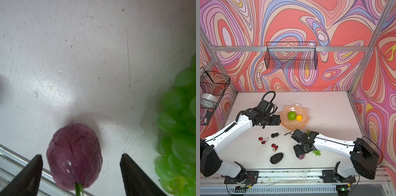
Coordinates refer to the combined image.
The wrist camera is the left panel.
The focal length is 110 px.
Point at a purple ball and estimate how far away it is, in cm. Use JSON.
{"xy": [74, 156], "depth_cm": 9.4}
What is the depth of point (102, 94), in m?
0.12
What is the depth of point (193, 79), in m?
0.09
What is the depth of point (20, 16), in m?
0.12
